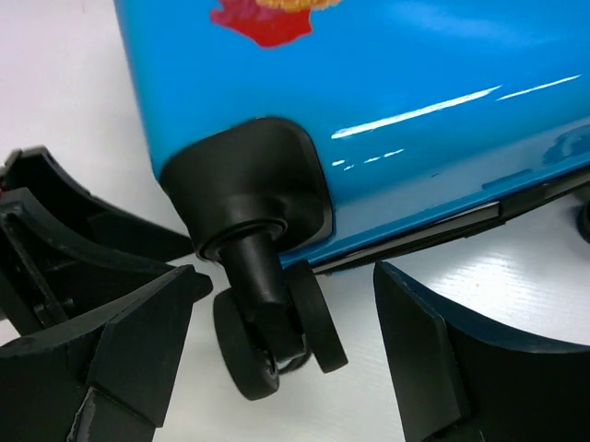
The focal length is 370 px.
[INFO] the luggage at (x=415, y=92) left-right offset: Right by 0.058m
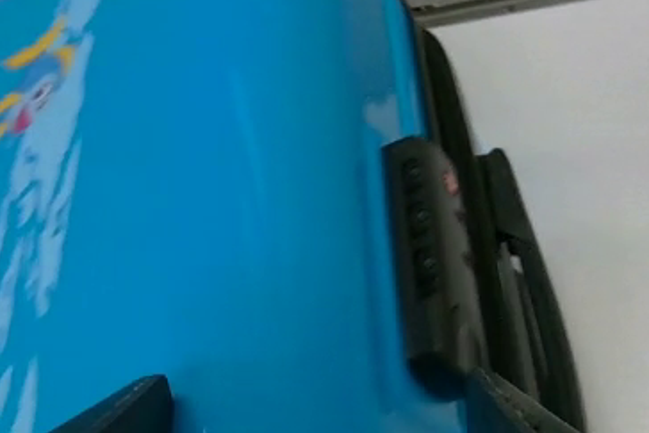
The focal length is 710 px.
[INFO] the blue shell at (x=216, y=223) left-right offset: Left by 0.024m
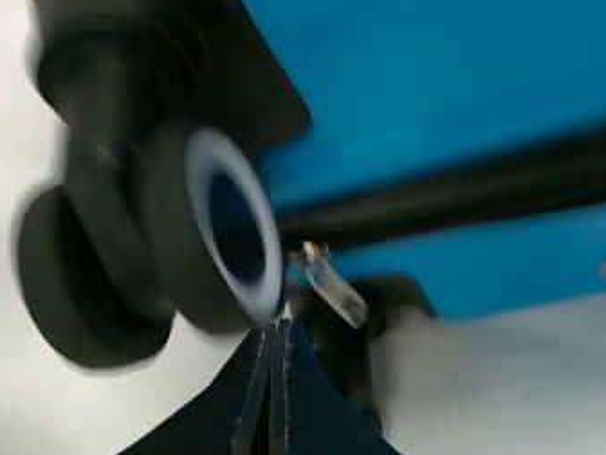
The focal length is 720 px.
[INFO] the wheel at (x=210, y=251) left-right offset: Left by 0.014m
